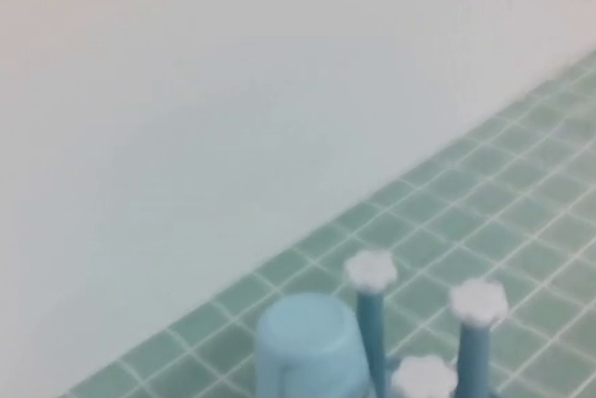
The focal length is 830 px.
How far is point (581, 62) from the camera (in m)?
0.929
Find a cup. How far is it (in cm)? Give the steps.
Position in the image: (314, 387)
Edges: (256, 388), (371, 380)
Size in the image = √((371 − 256)² + (388 − 380)²) = 115 px
Physical size ≈ 6.6 cm
Distance = focal length × physical size ÷ size in the image = 830 × 6.6 ÷ 115 = 47.6 cm
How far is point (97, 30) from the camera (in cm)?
50.6
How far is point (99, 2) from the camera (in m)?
0.497
